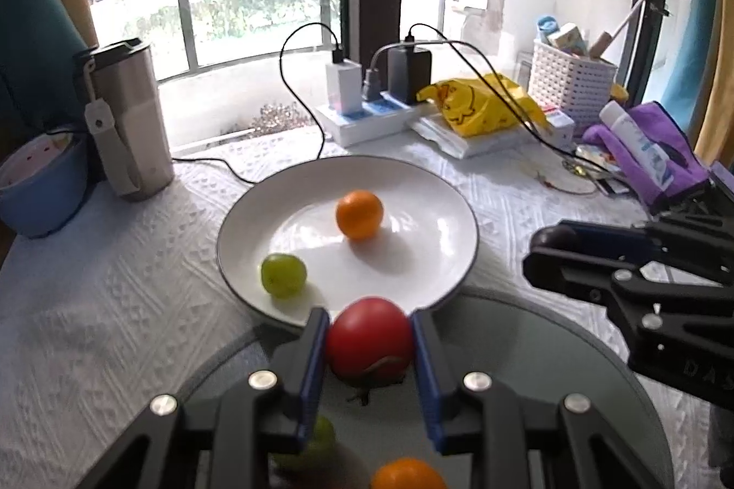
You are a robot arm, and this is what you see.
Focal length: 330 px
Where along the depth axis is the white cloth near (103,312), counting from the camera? 19.4 centimetres
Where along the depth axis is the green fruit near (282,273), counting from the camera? 19.3 centimetres
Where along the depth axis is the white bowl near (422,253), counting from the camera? 23.3 centimetres
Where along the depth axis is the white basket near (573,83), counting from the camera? 33.4 centimetres
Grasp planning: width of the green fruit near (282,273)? 2.8 centimetres
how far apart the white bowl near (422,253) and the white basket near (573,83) 32.2 centimetres
